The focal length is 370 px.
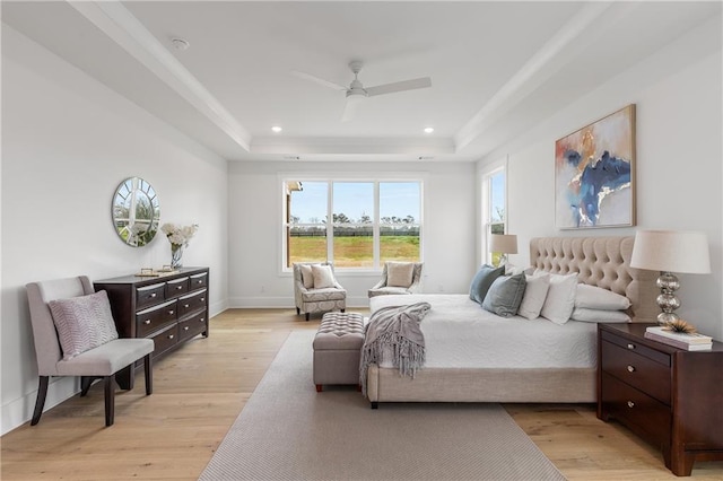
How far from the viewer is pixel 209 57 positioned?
3195 mm

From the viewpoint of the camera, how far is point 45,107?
9.01ft

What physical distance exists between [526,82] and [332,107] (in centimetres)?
214

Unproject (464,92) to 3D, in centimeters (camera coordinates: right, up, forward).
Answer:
(112, 162, 402)

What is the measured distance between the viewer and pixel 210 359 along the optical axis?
12.6 ft

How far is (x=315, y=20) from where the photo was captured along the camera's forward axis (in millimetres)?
2682

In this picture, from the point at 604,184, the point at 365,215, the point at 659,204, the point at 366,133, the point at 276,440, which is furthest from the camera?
the point at 365,215

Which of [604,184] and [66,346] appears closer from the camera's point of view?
[66,346]

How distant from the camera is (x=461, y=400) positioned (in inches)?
105

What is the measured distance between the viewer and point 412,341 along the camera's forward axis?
2.68 m

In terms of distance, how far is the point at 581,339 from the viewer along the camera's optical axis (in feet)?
8.82

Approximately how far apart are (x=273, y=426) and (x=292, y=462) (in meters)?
0.44

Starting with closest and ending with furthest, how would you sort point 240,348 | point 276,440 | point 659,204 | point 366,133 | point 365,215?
point 276,440
point 659,204
point 240,348
point 366,133
point 365,215

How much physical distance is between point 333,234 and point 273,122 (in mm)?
2393

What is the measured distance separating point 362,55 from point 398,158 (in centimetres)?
316

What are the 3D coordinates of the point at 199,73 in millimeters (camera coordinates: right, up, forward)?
(-1552, 1595, 3543)

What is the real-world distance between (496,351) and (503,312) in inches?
15.3

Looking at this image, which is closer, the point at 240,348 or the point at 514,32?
the point at 514,32

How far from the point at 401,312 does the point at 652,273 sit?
6.06 ft

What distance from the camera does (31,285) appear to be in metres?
2.46

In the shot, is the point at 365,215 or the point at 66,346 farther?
the point at 365,215

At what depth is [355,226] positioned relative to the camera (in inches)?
269

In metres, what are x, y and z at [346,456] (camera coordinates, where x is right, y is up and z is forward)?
(-0.09, -1.25, 2.14)
